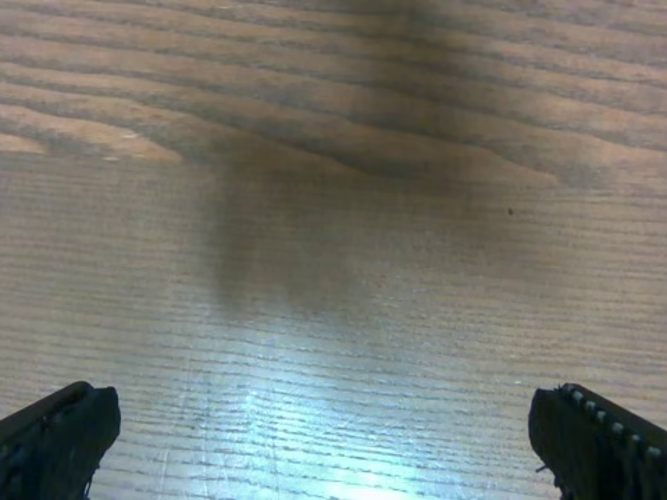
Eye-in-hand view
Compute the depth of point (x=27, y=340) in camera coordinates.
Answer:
19.1 centimetres
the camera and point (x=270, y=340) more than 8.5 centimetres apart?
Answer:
yes
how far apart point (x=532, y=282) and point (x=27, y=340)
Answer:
21.7 centimetres
